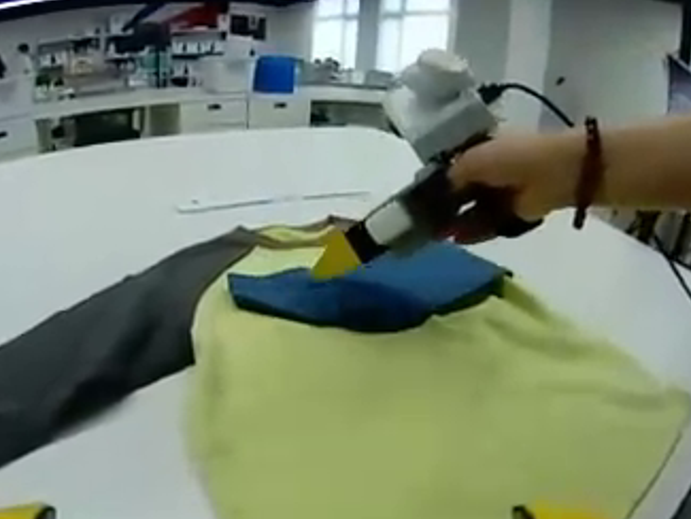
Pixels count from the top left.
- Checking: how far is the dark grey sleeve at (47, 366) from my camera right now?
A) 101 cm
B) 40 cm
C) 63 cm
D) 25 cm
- D
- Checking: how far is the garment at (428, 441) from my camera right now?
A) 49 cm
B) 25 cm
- B
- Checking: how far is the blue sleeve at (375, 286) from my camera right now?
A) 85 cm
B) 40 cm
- B
